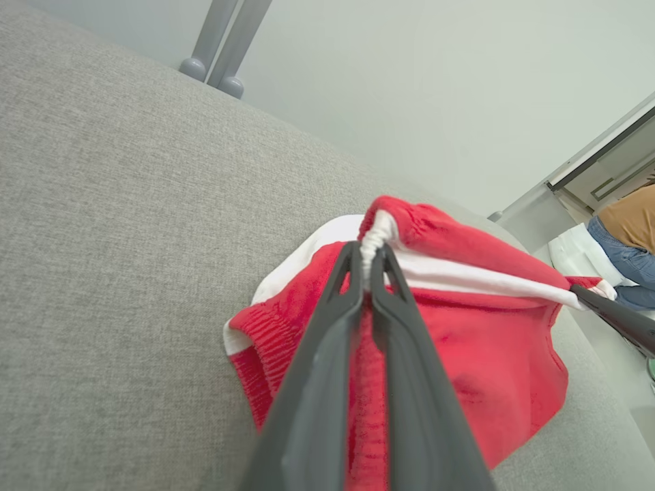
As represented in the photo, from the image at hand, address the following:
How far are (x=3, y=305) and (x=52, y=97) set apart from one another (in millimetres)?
134

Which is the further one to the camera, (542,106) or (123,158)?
(542,106)

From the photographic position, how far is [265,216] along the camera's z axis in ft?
0.772

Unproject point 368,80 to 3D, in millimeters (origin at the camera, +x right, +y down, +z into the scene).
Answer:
(85, -338, 659)

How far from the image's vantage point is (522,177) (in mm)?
985

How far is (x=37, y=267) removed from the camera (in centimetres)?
14.4

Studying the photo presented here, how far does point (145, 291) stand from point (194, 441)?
0.070 meters

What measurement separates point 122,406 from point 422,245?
0.432ft

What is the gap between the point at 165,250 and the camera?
180mm

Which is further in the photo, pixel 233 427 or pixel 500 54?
pixel 500 54

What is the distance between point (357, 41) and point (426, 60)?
152 mm

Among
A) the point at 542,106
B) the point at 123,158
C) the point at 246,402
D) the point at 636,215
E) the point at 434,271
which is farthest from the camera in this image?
the point at 636,215

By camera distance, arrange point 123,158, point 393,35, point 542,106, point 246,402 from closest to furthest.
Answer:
point 246,402, point 123,158, point 393,35, point 542,106

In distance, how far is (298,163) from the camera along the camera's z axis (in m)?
0.305

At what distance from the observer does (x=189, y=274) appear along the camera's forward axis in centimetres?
17.9

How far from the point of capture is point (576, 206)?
11.998 feet

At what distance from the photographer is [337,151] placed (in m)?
0.371

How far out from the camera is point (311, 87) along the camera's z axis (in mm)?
656

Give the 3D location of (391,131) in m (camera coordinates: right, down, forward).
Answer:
(0.152, -0.272, 0.769)

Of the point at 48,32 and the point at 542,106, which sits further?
the point at 542,106

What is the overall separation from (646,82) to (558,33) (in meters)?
0.368

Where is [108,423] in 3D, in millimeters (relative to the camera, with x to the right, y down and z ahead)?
(-81, 66, 129)

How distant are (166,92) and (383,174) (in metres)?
0.248
